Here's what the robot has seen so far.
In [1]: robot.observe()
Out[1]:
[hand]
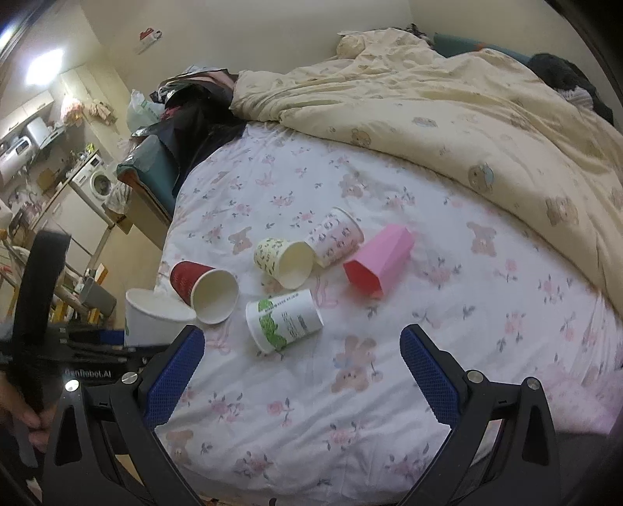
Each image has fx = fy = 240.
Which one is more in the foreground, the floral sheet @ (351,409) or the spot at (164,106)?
The floral sheet @ (351,409).
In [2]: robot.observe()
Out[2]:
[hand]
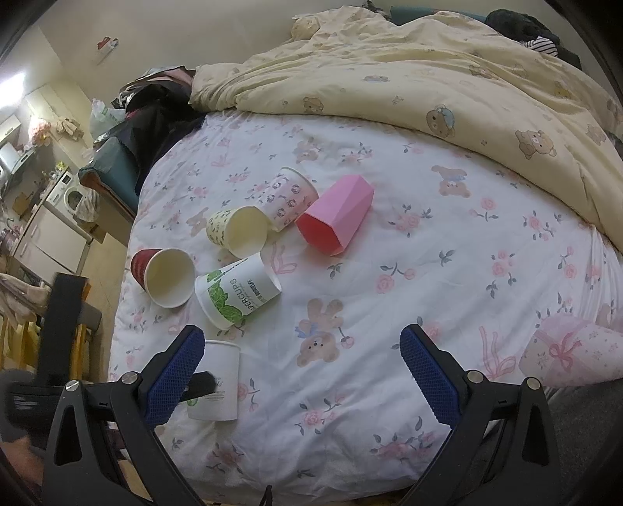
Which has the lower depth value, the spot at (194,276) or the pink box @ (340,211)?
The pink box @ (340,211).
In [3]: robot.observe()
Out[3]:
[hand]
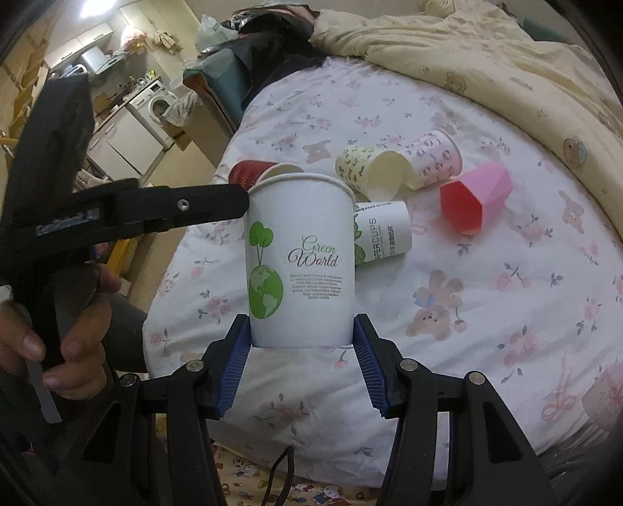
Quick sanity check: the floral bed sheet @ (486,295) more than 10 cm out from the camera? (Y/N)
Y.
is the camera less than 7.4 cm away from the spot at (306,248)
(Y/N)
N.
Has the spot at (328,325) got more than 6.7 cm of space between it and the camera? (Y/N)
Y.
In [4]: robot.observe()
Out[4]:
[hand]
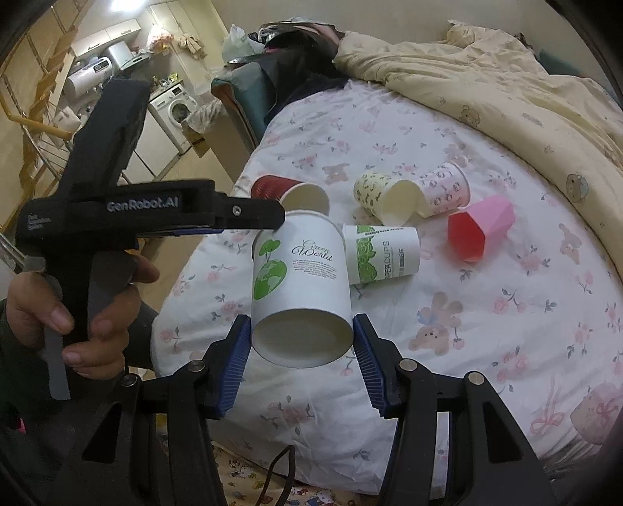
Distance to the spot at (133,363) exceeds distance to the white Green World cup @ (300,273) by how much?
19.0 cm.
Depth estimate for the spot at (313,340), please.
10.8 cm.
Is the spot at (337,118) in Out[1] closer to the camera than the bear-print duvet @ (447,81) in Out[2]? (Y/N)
N.
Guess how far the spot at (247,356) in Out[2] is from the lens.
25.2 cm.
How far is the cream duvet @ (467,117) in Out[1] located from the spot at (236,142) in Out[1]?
72.9 cm.
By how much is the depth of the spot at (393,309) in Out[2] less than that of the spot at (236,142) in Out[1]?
54.2 cm.
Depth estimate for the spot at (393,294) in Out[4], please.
25.6 cm.
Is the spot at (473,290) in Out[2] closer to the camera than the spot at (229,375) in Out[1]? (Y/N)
Y.
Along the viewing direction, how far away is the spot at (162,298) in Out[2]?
30.3 cm.
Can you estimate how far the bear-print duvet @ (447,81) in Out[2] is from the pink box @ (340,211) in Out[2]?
36.3 cm.
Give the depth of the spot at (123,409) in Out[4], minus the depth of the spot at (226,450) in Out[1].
-17.0 cm.
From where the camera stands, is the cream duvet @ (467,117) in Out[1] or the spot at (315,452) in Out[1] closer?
The spot at (315,452) in Out[1].
